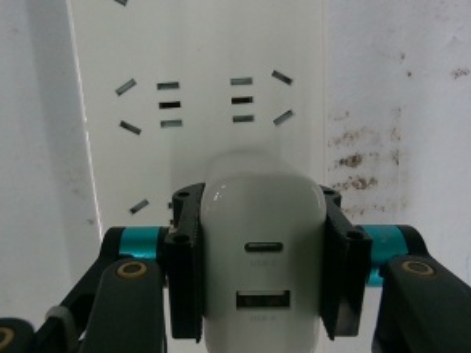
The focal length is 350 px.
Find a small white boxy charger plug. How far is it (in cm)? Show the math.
Position in the image: (262, 204)
Opposite edges: (204, 259), (320, 259)
Span in pixels = 320 - 204 = 116 px
Physical span ≈ 2.8 cm
Distance = focal length × physical span / span in pixels = 350 × 2.8 / 116 = 8.4 cm
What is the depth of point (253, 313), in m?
0.088
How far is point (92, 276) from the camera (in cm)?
7.7
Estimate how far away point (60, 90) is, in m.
0.144
